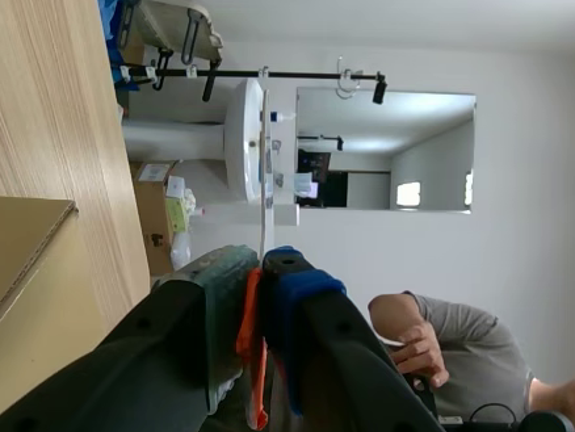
distant one of the spot at (233, 83), the person at (496, 359): the spot at (233, 83)
the spot at (423, 71) range from camera: 8.1 feet
depth order the spot at (5, 251) vs the spot at (491, 63) - farther: the spot at (491, 63)
